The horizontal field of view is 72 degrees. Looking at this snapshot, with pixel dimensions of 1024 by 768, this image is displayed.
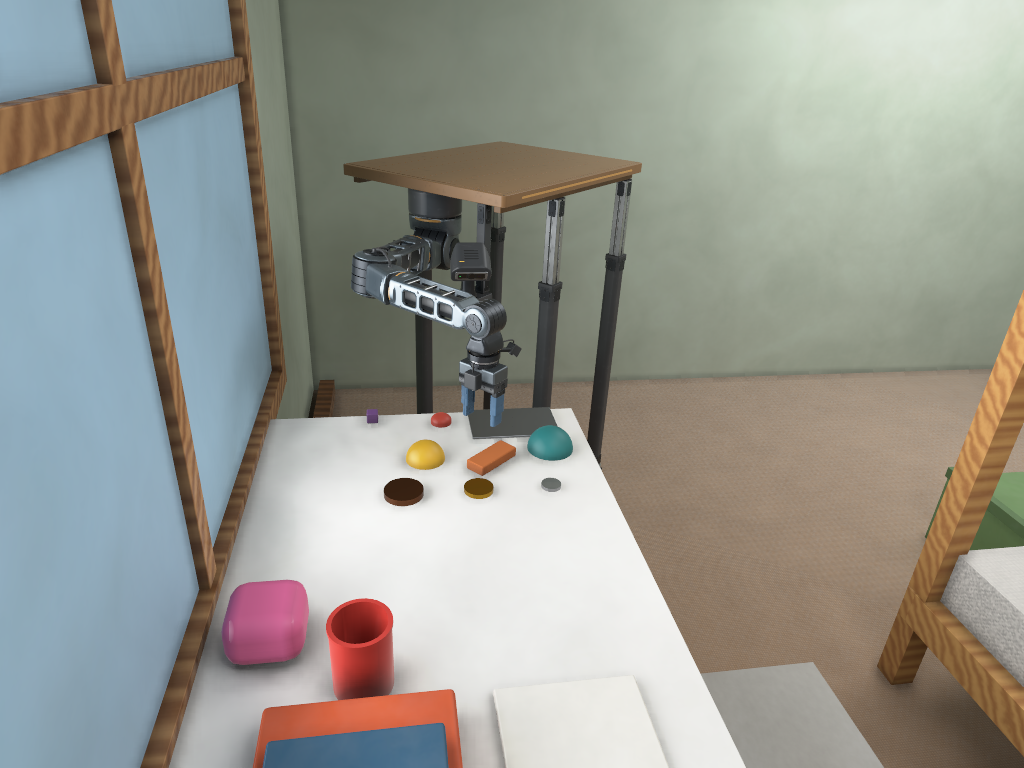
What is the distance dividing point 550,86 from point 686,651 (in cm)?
258.3

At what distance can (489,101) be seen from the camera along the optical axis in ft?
9.982

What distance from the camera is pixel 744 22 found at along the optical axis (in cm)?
306.3

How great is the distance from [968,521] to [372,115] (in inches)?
102.58

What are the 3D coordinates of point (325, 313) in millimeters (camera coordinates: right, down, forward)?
(-892, -337, 3352)

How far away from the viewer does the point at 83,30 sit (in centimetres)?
80.0

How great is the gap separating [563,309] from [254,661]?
268.7 centimetres

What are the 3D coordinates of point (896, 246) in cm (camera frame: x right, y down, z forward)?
(201.9, -72.2, 368.1)

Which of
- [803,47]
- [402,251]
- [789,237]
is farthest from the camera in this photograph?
[789,237]

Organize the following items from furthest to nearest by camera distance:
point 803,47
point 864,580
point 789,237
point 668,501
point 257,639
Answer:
point 789,237 → point 803,47 → point 668,501 → point 864,580 → point 257,639

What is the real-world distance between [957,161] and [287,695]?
3.906 m

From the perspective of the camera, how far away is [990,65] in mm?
3324

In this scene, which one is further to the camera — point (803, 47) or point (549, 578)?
point (803, 47)

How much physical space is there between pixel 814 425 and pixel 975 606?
1706mm

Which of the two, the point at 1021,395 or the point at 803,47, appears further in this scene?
the point at 803,47

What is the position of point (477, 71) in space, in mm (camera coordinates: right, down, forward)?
(-147, -1329, 2981)

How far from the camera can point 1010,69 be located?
10.987 ft

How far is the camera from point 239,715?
3.277 feet

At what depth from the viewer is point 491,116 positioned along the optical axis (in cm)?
307.1

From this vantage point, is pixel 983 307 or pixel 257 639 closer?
pixel 257 639

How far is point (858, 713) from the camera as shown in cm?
194.9

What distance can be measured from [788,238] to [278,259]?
2.486 metres

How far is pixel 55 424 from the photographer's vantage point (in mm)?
706
